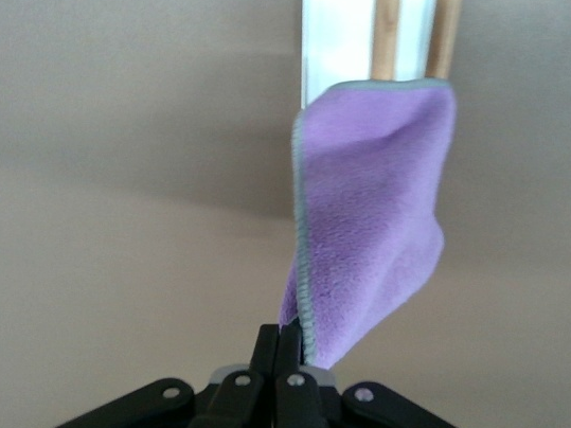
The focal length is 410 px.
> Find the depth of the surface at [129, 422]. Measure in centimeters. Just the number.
10.0
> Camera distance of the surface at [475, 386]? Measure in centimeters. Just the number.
54.1
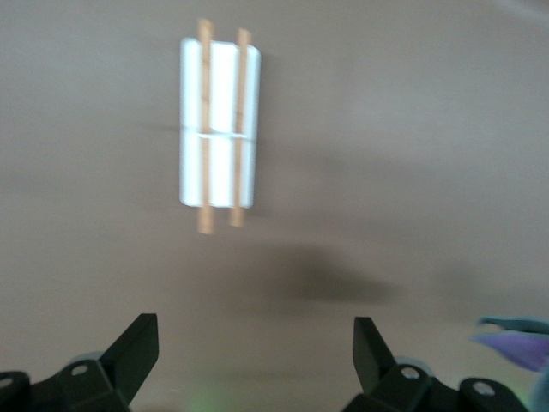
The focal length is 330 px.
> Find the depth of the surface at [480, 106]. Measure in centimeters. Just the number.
56.3
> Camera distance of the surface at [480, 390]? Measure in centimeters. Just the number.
9.5
